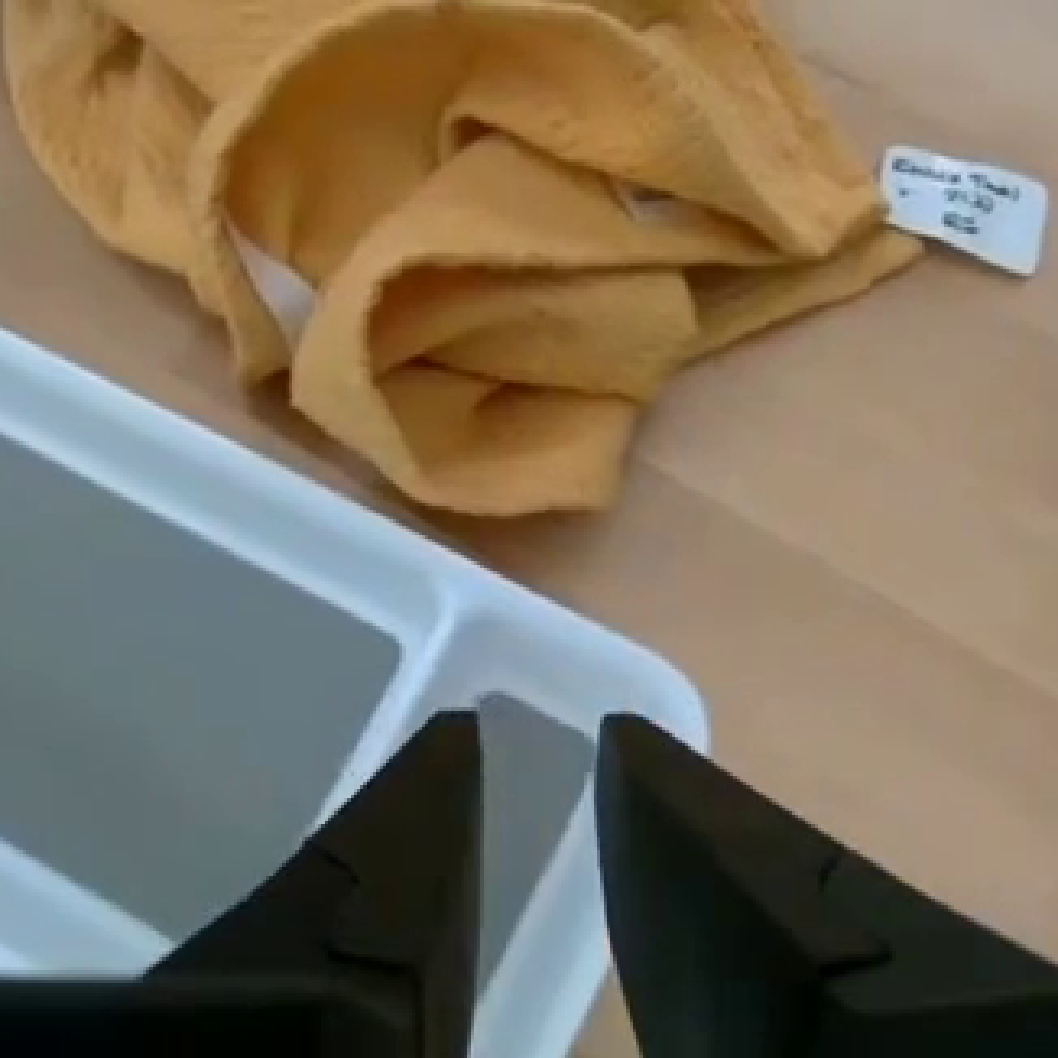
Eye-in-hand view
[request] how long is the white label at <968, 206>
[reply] 5 centimeters
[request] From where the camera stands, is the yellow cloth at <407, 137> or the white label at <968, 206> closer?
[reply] the yellow cloth
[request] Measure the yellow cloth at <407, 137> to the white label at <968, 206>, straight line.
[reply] 17 centimeters
